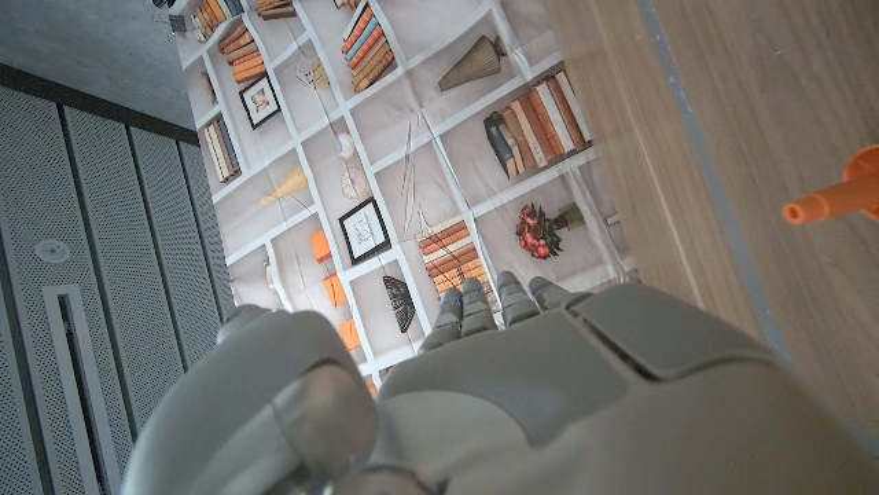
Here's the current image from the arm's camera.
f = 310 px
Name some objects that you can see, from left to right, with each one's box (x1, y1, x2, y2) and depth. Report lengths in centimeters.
- orange plastic object: [310, 230, 331, 263], 69.7 cm
- orange plastic object: [323, 274, 347, 308], 67.7 cm
- orange plastic object: [338, 319, 361, 351], 66.3 cm

